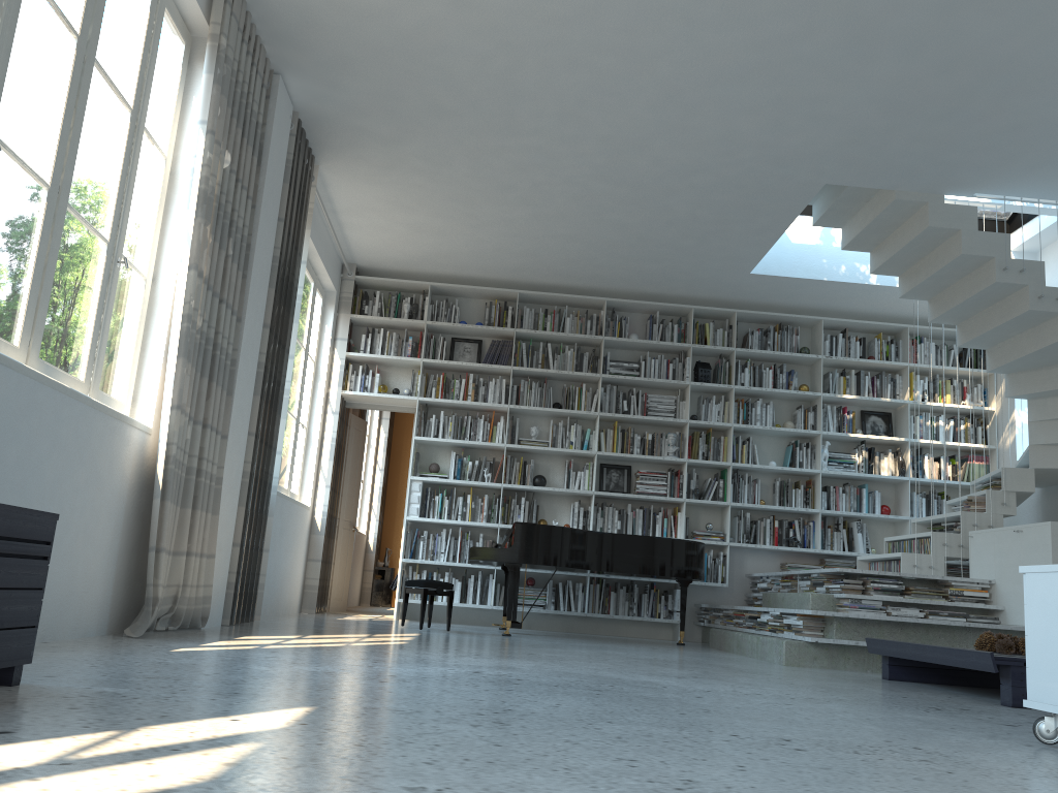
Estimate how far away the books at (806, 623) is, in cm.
588.4
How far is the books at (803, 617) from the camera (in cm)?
589.0
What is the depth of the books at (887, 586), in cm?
644.1
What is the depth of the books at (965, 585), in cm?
647.4
